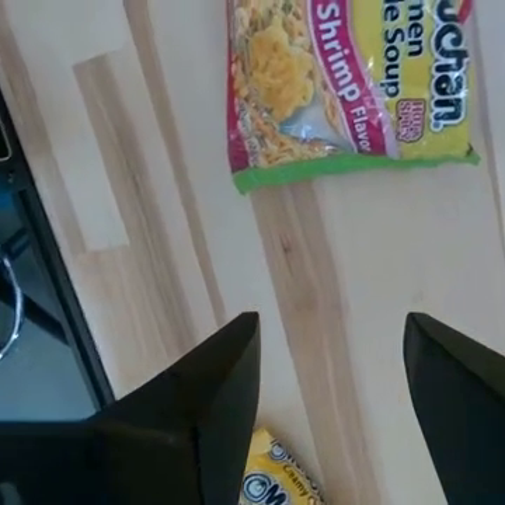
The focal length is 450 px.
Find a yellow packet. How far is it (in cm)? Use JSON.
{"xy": [278, 484], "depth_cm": 29.0}
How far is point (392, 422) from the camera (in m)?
0.293
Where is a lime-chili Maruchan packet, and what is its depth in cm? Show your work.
Location: (349, 89)
Endpoints: (229, 96), (471, 87)
Apparent size = sqrt((471 - 229)^2 + (96 - 87)^2) = 242 px
Physical size: about 10.9 cm
Depth = focal length * physical size / apparent size = 450 * 10.9 / 242 = 20.3 cm
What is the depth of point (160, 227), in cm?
28.6
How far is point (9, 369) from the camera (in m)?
1.337
